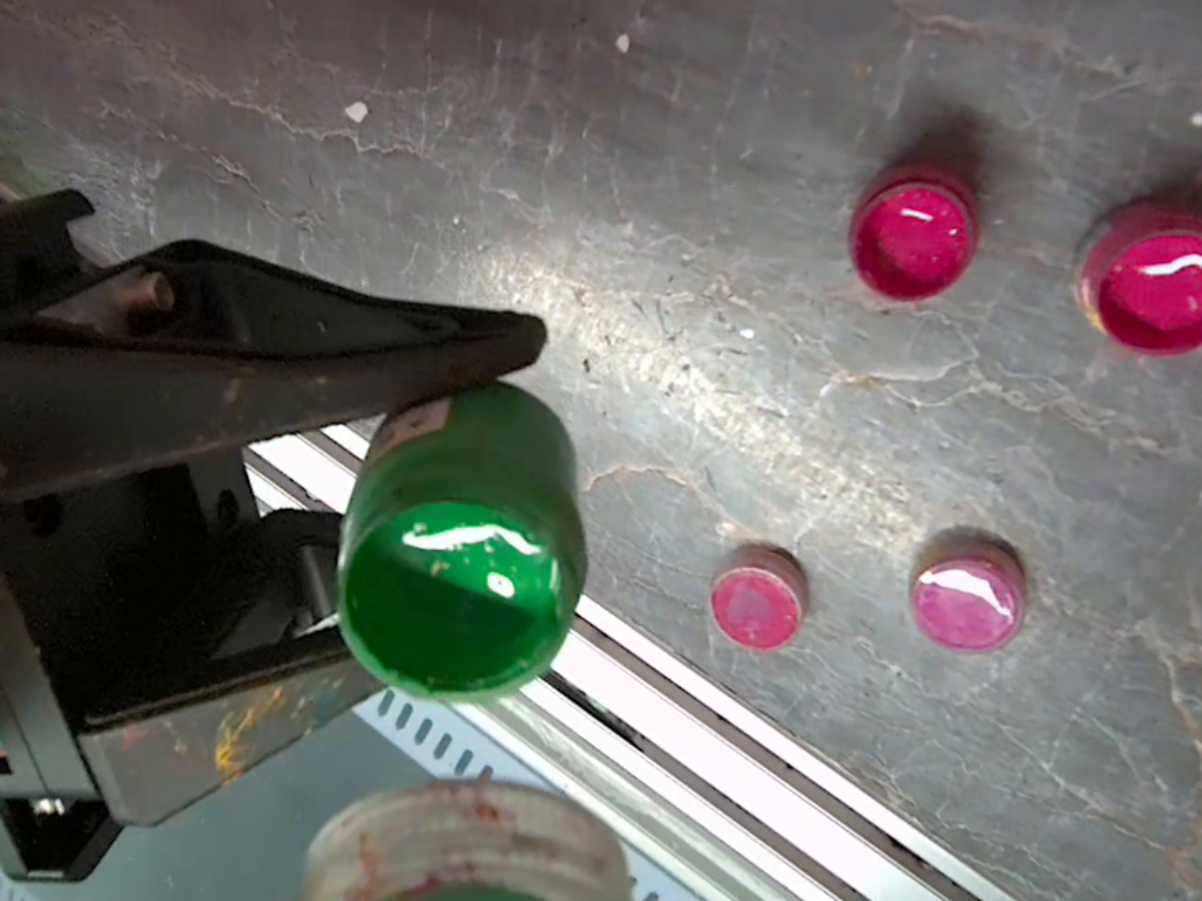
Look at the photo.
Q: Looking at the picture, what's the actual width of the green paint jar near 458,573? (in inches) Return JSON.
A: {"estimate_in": 1.2}
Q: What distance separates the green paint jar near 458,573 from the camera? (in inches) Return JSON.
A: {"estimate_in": 4.5}
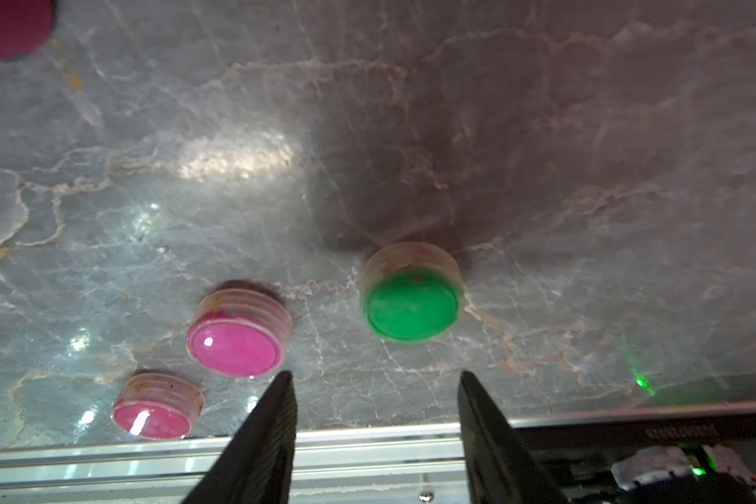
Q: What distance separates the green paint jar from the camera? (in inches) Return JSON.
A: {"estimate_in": 3.7}
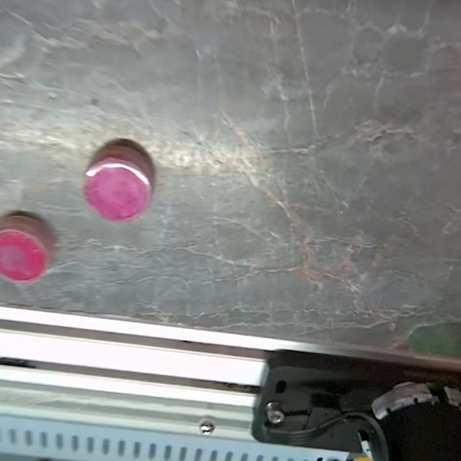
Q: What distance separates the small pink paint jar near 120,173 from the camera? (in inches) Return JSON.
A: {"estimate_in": 8.5}
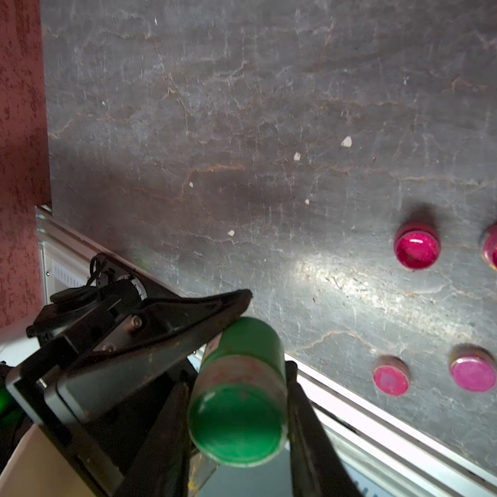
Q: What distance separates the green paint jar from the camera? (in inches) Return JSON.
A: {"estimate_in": 3.3}
